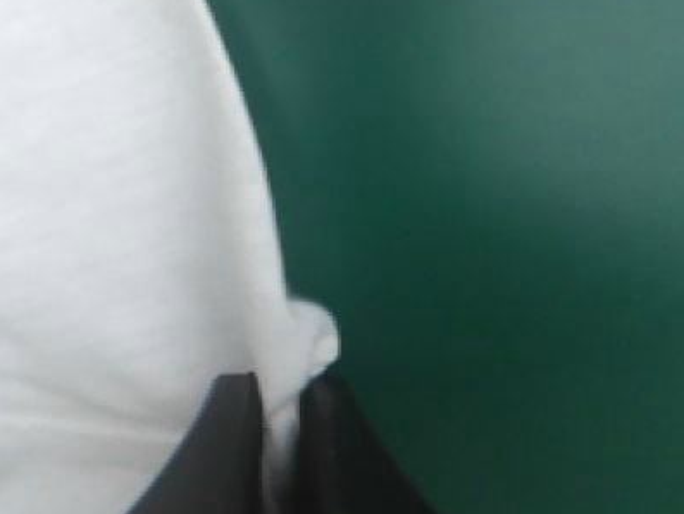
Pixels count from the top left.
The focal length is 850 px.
Guess how far pixel (453, 207) is from the lens. [cm] Answer in a sentence. It's 12.8 cm away.
Guess how far pixel (152, 332) is from the lens. [cm] Answer in a sentence. It's 12.9 cm away.
Guess how far pixel (571, 392) is from the lens. [cm] Answer in a sentence. It's 13.8 cm away.
Guess how far pixel (235, 337) is from the lens. [cm] Answer in a sentence. It's 12.8 cm away.
Guess how far pixel (467, 31) is from the lens. [cm] Answer in a sentence. It's 11.9 cm away.
Guess how far pixel (538, 249) is from the lens. [cm] Answer in a sentence. It's 13.0 cm away.
In the actual world, pixel (152, 332) is how far from pixel (24, 409)? [cm] Tell me briefly. approx 2.6 cm
